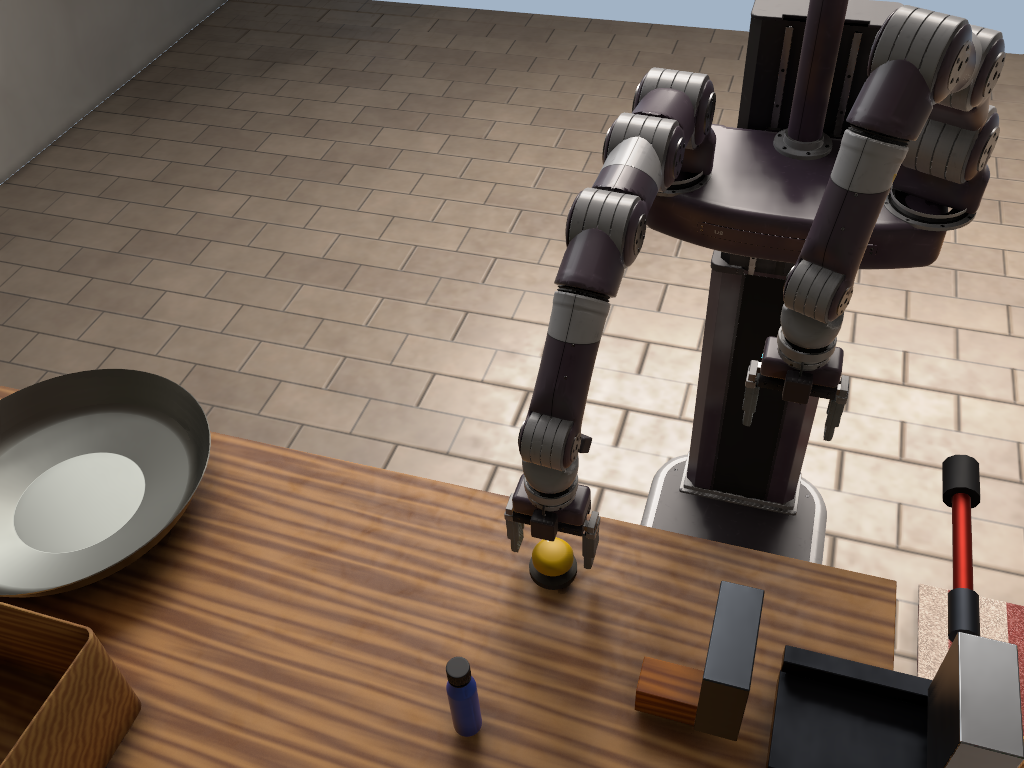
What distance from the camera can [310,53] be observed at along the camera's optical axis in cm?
451.8

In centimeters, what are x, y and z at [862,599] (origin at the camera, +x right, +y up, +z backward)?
(47.5, -29.2, -128.3)

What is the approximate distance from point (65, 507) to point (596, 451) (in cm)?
149.4

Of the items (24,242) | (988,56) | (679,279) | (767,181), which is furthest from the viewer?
(24,242)

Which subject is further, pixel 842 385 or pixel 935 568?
pixel 935 568

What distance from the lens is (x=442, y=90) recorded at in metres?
4.186

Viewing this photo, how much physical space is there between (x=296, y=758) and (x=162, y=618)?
0.987ft

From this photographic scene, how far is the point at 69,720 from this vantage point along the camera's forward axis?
3.546 feet

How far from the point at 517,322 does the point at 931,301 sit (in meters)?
1.320

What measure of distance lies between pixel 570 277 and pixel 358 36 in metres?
3.929

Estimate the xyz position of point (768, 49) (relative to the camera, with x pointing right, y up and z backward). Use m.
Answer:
(0.393, 0.512, -1.449)

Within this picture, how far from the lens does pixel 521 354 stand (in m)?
2.934

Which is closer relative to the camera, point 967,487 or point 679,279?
point 967,487

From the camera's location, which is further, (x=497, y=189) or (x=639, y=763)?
(x=497, y=189)

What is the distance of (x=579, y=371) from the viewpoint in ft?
3.695

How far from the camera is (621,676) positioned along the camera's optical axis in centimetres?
122.0

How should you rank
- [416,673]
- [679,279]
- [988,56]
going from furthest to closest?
[679,279]
[416,673]
[988,56]

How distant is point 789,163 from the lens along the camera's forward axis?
4.784ft

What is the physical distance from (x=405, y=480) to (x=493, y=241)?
6.571 feet

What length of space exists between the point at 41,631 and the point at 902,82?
1.173m

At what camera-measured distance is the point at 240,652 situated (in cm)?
127.3

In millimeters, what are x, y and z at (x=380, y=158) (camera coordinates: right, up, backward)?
(-529, 906, -3803)

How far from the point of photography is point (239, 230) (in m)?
3.492
